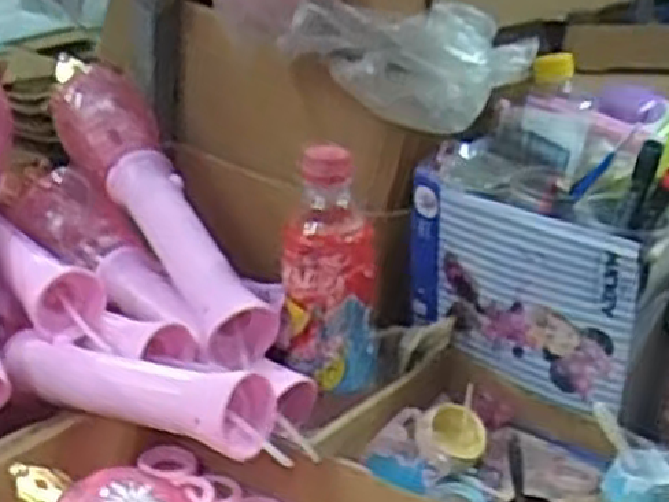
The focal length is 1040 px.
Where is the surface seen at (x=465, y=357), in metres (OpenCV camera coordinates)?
(0.095, 0.077, 0.754)

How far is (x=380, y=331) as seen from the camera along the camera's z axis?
780 millimetres

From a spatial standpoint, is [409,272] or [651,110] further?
[651,110]

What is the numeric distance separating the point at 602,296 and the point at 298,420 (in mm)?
217

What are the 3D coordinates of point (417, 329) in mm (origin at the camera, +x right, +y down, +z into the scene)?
(61, 58, 758)

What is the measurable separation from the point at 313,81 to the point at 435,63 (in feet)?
0.307

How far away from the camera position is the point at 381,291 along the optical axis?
77.5cm

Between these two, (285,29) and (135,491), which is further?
(285,29)

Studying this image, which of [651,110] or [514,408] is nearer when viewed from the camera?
[514,408]

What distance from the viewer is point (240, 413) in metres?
0.586

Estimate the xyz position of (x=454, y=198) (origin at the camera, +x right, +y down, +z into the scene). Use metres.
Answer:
(0.083, -0.036, 0.720)

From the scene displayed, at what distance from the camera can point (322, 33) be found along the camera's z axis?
71.2cm

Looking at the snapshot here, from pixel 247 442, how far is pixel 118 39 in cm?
40.8

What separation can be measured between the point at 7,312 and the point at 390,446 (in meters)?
0.274

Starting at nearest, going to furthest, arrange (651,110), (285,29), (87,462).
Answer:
1. (87,462)
2. (285,29)
3. (651,110)

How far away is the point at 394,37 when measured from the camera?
69.1 cm

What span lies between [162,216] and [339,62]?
160 millimetres

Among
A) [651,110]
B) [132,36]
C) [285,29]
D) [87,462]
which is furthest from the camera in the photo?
[651,110]

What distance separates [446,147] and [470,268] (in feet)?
0.296

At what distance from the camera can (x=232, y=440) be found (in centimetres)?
58.0

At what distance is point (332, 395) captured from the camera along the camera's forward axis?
69.1cm

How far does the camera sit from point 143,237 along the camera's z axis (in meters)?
0.735

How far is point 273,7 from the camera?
0.704 m
